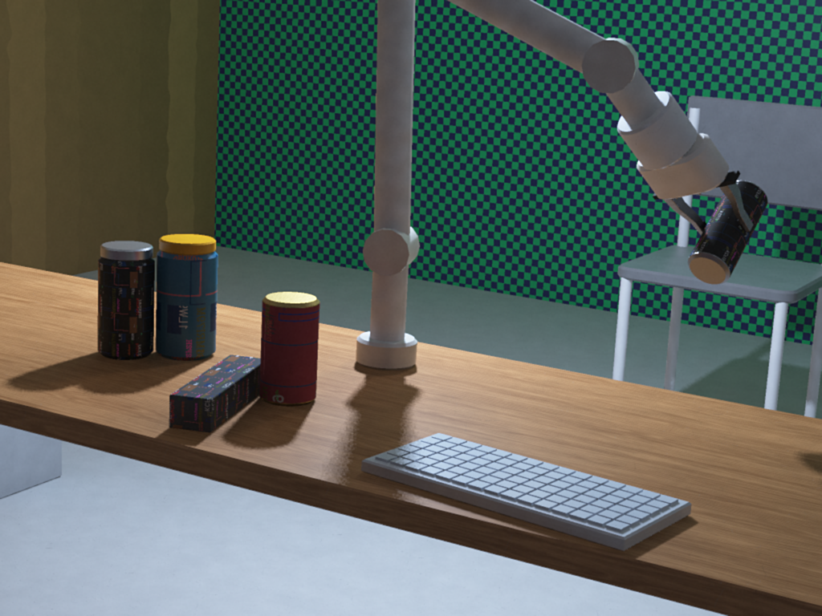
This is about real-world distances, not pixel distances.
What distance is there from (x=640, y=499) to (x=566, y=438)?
241 mm

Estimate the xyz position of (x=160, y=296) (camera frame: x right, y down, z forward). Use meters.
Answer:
(-0.315, -0.015, 1.875)

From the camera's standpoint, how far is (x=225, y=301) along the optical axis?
5.054 meters

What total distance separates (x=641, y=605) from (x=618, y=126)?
1302mm

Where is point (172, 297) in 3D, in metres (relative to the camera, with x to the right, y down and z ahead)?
(-0.298, -0.014, 1.863)

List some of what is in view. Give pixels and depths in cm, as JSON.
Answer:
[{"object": "can", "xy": [289, 349], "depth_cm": 169.4}, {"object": "box", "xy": [215, 395], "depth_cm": 161.1}]

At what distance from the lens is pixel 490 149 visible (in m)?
5.351

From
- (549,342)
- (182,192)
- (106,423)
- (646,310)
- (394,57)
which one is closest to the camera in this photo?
(106,423)

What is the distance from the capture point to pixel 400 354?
188.5 centimetres

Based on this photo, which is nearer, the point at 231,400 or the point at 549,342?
the point at 231,400

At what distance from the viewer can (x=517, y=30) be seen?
1720mm

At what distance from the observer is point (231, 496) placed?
321.4cm

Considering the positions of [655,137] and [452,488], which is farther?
[655,137]

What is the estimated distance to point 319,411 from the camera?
169.9cm

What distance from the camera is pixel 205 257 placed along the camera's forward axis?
6.113ft

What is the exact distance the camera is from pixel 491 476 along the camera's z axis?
1463mm

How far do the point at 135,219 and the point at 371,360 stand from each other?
385.9 cm

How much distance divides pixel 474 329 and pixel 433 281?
73.6cm
